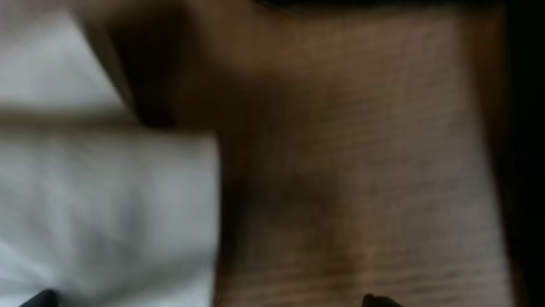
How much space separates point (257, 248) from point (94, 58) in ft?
0.190

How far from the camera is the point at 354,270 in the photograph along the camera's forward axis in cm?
10.7

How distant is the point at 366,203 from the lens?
0.101 m

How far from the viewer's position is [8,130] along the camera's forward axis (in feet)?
0.300

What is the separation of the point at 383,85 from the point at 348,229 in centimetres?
3.4

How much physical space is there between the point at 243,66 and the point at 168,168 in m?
0.027

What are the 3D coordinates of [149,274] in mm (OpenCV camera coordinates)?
(-29, 29, 100)

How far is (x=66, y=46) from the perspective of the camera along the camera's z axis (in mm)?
89

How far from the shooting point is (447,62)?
0.089 m

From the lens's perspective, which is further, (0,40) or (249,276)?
(249,276)

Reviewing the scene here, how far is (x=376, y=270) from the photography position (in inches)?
4.22

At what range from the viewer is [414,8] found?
0.280ft

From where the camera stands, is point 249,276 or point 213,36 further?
point 249,276

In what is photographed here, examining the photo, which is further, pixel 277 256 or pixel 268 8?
pixel 277 256

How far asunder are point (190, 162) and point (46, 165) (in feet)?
0.106

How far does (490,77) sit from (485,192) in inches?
0.99

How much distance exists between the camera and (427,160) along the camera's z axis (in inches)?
3.82

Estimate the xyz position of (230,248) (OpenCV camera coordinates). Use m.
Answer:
(-0.010, 0.023, 0.106)

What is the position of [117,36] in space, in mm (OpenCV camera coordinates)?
(-33, -24, 88)

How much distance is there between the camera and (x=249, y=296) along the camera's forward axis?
111 millimetres
